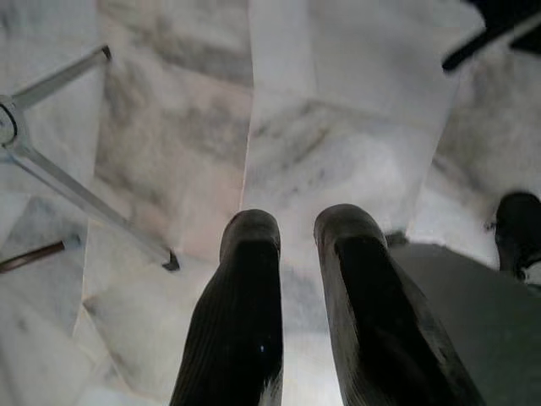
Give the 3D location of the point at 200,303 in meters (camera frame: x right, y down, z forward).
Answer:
(-0.014, 0.019, 0.066)

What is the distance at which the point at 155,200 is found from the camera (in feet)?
2.174

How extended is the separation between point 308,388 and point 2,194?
0.728 m

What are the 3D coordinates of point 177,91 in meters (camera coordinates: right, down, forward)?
(-0.184, -0.213, 0.653)

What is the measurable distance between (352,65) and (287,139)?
0.172 meters

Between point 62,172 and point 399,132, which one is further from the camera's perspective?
point 399,132

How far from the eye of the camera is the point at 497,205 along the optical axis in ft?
1.895

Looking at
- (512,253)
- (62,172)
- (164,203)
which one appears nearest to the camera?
(62,172)

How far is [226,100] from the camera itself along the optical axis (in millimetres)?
639

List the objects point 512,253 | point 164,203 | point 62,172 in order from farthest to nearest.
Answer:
1. point 164,203
2. point 512,253
3. point 62,172

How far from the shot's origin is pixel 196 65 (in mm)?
646

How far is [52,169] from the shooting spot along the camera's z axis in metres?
0.442

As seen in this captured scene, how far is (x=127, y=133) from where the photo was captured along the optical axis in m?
0.669

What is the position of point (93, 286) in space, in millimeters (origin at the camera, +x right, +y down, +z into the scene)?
(-363, 166, 687)

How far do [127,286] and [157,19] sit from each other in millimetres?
523

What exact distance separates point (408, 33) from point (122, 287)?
709 millimetres

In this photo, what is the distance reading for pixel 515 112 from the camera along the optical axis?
0.571 meters

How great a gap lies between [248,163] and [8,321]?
616 mm

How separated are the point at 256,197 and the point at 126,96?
0.326 m

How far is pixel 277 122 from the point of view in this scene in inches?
24.65

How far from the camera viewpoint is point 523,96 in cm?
56.9

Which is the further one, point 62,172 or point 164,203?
point 164,203
